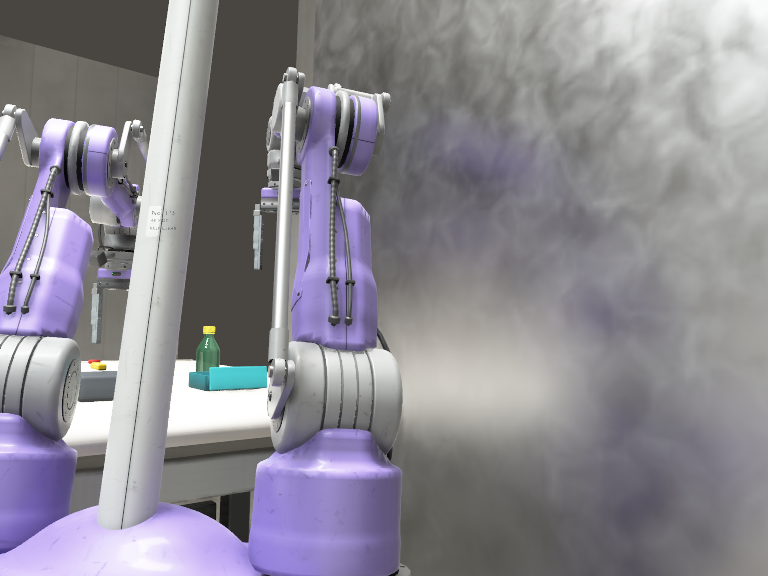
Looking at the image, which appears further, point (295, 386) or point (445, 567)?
point (445, 567)

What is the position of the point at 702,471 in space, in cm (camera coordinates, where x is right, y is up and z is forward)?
(34.2, -19.7, 67.5)

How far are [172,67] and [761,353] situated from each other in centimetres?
67.4

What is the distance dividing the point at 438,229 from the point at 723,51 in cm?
46.1

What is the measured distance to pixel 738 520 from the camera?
645 millimetres

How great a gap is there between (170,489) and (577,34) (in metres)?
0.946

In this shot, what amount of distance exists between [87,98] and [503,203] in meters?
4.867

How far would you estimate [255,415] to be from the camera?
43.40 inches

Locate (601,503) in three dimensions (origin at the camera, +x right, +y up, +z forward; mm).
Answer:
(264, -262, 763)

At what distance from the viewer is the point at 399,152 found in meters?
1.096

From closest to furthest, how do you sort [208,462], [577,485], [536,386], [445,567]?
[577,485] < [536,386] < [445,567] < [208,462]

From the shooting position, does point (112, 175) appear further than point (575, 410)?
Yes

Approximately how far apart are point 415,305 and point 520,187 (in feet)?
0.886

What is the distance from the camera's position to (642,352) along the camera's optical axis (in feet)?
2.409

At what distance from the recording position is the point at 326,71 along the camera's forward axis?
1.291m

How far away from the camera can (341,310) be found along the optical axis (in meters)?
0.644

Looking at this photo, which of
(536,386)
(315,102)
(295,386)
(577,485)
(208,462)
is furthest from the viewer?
(208,462)

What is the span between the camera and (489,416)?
90.6cm

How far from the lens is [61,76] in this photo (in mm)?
4762

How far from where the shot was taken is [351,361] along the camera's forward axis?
619 mm

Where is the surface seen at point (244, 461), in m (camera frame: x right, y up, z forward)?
(-0.256, -0.319, 1.154)

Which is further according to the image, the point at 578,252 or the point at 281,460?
the point at 578,252

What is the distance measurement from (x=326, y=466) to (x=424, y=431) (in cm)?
45.7
